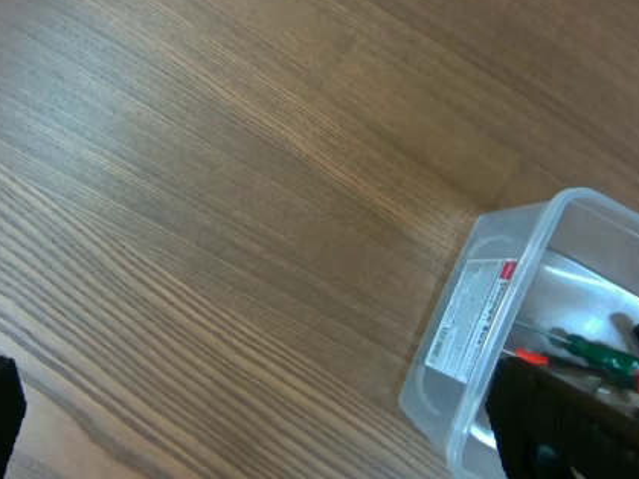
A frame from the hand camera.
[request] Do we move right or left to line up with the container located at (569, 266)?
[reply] right
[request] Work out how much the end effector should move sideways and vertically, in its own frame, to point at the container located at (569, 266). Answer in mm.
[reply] 242 mm right, 139 mm down
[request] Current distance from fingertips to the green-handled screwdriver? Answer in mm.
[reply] roughly 389 mm
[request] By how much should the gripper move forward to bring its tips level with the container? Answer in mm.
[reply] roughly 254 mm
